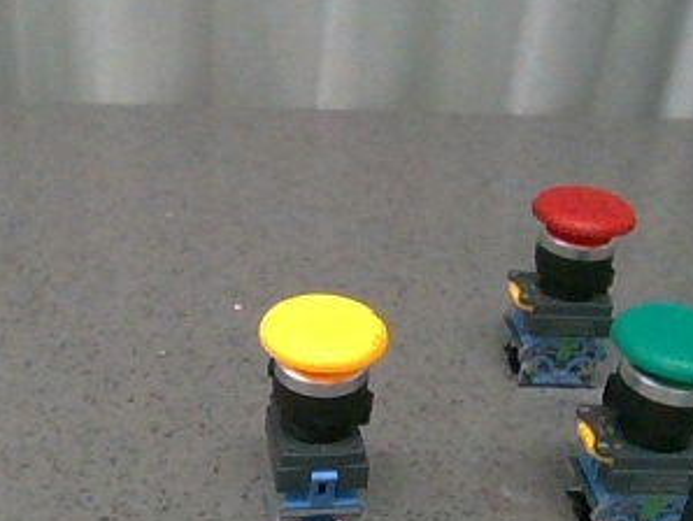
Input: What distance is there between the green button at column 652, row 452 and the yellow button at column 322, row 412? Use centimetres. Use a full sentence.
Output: Measured point to point, the green button at column 652, row 452 and the yellow button at column 322, row 412 are 10.5 cm apart.
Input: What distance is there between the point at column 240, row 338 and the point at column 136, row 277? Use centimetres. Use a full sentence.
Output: Measured point to point, the point at column 240, row 338 and the point at column 136, row 277 are 7.5 cm apart.
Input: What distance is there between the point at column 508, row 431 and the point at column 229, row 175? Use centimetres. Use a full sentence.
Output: Measured point to point, the point at column 508, row 431 and the point at column 229, row 175 are 27.6 cm apart.
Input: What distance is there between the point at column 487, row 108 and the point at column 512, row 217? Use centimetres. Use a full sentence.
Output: Measured point to point, the point at column 487, row 108 and the point at column 512, row 217 are 19.9 cm apart.
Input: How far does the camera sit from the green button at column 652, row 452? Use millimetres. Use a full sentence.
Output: Along the camera's viewing axis, the green button at column 652, row 452 is 301 mm out.
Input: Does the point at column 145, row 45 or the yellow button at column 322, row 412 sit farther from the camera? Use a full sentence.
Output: Of the pair the point at column 145, row 45 and the yellow button at column 322, row 412, the one farther out is the point at column 145, row 45.
